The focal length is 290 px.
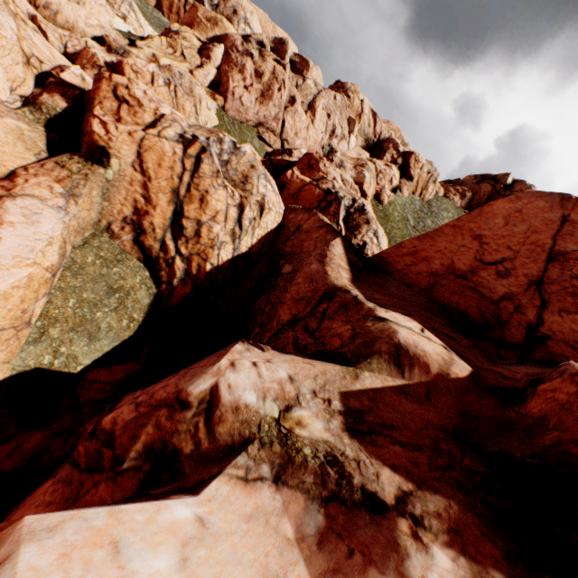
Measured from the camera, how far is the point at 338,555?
504 cm

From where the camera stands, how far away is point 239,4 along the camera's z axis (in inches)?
2653

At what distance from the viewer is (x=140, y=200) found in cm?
1430

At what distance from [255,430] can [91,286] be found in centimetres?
1003

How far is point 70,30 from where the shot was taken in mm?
19125

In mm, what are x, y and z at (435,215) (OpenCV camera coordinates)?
(25327, -12703, 49875)

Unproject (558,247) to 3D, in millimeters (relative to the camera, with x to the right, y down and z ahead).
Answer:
(15217, -2370, 16312)

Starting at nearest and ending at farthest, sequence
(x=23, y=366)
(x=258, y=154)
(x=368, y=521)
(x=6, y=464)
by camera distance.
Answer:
(x=368, y=521)
(x=6, y=464)
(x=23, y=366)
(x=258, y=154)

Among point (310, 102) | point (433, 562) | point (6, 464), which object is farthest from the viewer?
point (310, 102)

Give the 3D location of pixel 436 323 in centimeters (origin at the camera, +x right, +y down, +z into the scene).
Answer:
(657, 155, 1285)

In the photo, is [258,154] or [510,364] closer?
[510,364]

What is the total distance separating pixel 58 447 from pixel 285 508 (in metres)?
7.89

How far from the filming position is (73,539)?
3.52m

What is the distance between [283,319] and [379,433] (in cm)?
720

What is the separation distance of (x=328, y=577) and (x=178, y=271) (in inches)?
522

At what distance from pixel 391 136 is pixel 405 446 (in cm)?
5379

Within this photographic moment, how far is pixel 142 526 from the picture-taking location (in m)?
4.13

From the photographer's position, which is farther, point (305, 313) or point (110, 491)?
point (305, 313)

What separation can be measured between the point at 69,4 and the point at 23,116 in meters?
13.5

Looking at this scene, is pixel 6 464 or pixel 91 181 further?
pixel 91 181

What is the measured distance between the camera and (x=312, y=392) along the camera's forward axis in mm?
8023

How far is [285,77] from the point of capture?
27.1 meters

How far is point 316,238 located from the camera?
18.6 meters
